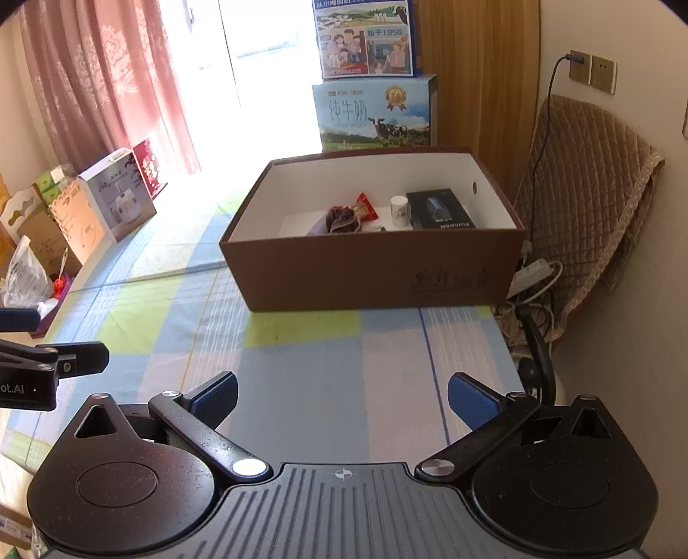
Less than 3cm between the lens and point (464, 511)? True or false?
False.
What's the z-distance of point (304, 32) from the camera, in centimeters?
Point (304, 32) sits about 126.8cm away.
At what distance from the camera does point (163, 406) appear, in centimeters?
About 7.8cm from the camera.
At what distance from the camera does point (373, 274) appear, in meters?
About 0.352m from the camera.
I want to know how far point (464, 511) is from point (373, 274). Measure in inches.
It's about 12.4in.
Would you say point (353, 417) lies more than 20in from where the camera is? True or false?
False.
